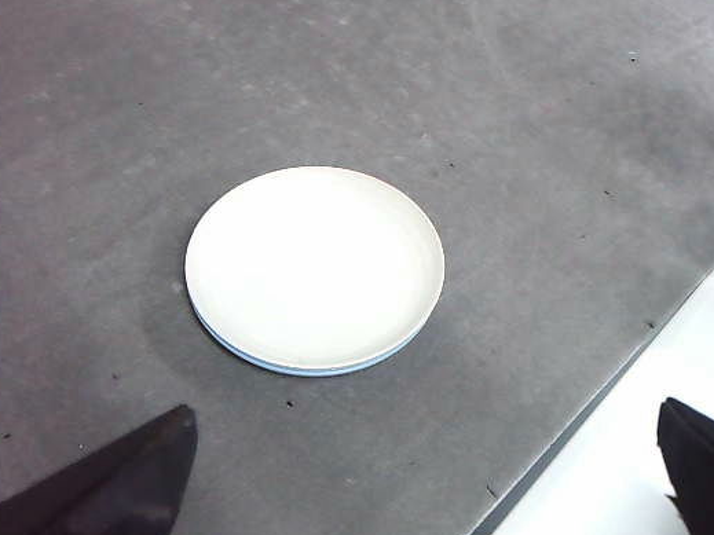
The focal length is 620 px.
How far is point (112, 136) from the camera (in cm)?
58.3
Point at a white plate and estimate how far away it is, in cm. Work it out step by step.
Pixel: (314, 264)
Edge pixels: (186, 270), (443, 270)
Span in the image = 443 − 186 = 257 px
True span ≈ 20.5 cm
Depth = focal length × true span / span in the image = 620 × 20.5 / 257 = 49.5 cm
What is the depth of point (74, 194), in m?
0.537
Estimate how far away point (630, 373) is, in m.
0.524
